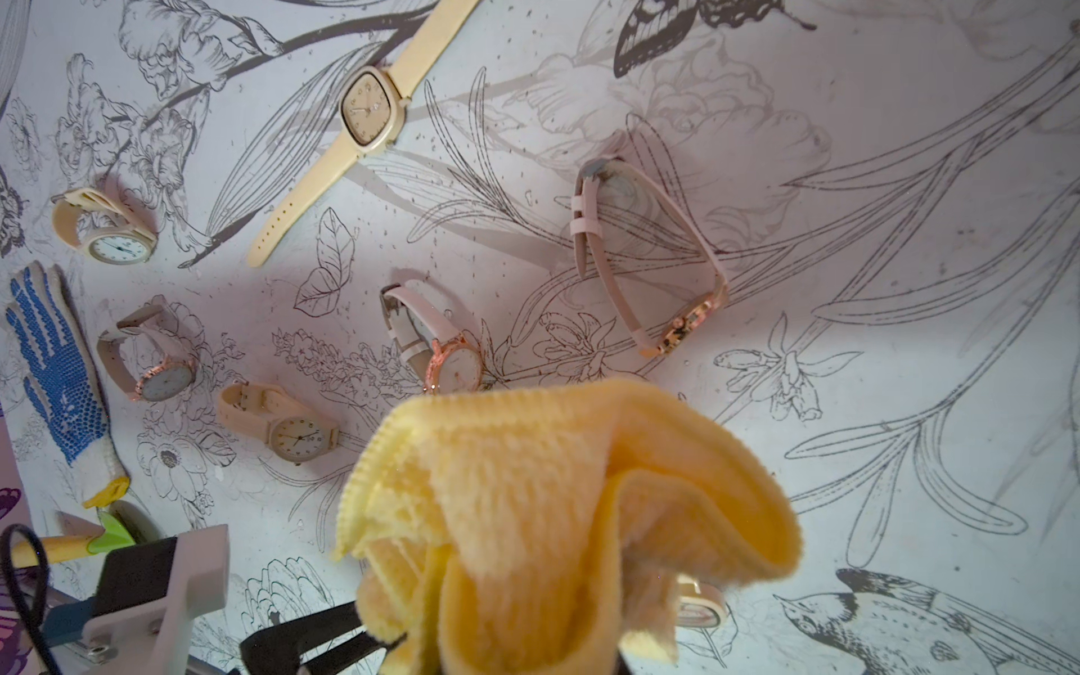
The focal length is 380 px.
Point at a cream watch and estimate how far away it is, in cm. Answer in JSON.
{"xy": [305, 439], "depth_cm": 23.1}
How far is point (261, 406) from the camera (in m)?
0.252
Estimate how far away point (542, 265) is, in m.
0.175
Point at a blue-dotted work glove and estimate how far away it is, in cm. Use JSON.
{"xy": [84, 425], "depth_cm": 34.3}
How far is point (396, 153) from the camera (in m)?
0.195
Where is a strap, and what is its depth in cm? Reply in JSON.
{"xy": [444, 22], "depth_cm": 17.1}
